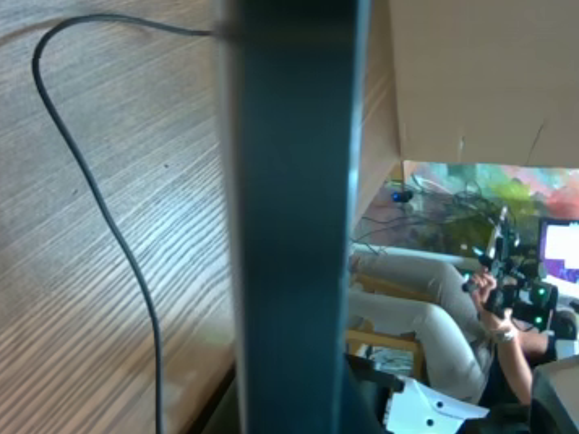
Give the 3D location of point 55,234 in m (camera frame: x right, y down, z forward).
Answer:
(-0.154, 0.011, 0.348)

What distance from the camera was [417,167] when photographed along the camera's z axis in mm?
2460

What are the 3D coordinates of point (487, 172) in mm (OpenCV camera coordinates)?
(897, -204, 2360)

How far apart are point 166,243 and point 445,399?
0.29m

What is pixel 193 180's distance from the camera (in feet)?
1.52

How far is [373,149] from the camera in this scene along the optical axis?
2.779 ft

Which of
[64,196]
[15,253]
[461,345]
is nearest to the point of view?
[15,253]

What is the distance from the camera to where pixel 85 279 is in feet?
1.23

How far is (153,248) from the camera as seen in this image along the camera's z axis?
430mm

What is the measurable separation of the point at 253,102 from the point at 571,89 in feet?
2.78

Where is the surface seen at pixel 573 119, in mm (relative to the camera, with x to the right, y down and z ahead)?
(430, -149, 779)

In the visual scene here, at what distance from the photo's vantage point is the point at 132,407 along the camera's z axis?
1.433ft

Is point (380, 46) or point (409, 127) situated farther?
point (409, 127)

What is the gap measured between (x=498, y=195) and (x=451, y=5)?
5.792 ft

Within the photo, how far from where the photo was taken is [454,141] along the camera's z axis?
2.979ft

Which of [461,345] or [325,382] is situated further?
[461,345]

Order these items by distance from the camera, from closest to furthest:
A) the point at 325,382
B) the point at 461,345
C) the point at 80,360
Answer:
1. the point at 325,382
2. the point at 80,360
3. the point at 461,345

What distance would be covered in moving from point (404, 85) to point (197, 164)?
0.55 metres

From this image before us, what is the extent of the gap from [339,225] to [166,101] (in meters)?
0.40

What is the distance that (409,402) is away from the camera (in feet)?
1.60

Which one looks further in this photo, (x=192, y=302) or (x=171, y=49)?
(x=192, y=302)

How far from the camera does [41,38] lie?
0.32 m
